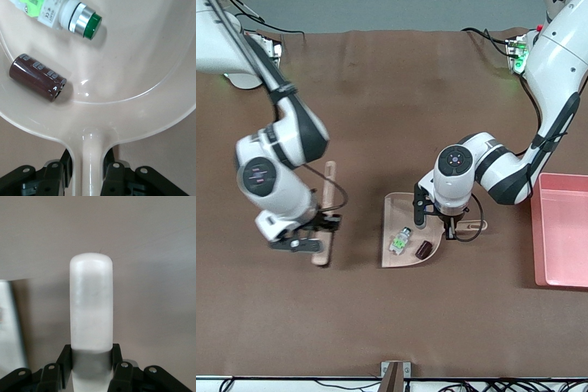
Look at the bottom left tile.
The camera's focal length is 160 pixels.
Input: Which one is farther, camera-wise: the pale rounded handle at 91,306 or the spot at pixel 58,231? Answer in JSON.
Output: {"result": "spot at pixel 58,231"}
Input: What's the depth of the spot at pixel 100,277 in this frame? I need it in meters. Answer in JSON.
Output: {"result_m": 0.137}
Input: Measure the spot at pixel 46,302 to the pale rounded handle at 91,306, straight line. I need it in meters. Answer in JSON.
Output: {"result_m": 0.188}
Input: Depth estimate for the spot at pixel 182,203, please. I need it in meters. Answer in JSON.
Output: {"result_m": 0.242}
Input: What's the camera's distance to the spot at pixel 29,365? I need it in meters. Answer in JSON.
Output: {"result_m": 0.328}
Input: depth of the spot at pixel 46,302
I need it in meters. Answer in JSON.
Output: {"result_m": 0.303}
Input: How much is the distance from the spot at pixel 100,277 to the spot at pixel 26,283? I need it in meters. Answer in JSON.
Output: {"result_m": 0.215}
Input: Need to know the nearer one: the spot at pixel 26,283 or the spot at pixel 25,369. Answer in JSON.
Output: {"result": "spot at pixel 25,369"}
